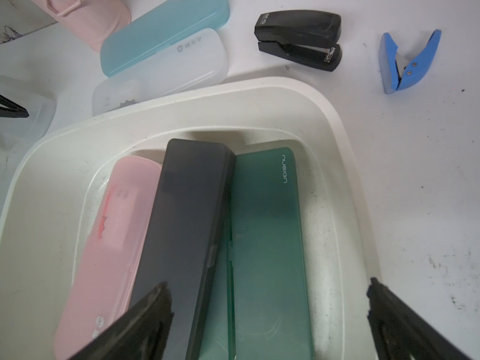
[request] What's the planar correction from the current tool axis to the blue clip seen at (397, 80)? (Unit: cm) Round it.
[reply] right 13 cm, up 8 cm
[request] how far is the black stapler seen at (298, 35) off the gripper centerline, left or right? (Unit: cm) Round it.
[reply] right 3 cm
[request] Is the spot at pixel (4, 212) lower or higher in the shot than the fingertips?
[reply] higher
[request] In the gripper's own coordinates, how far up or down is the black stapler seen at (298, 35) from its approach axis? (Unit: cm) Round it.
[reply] up 12 cm
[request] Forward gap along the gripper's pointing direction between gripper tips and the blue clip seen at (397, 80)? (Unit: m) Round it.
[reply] 0.16 m
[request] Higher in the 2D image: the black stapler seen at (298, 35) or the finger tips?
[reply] the black stapler seen at (298, 35)
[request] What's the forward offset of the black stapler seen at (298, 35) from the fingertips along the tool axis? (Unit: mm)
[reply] 199 mm
